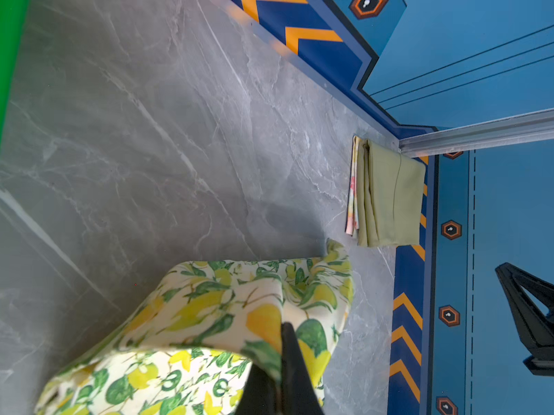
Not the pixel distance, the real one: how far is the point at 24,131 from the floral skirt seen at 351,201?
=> 44.1 cm.
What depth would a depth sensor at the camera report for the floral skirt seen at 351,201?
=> 45.8 cm.
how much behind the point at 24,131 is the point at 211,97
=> 9.7 cm.
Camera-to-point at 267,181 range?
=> 32.5 cm.
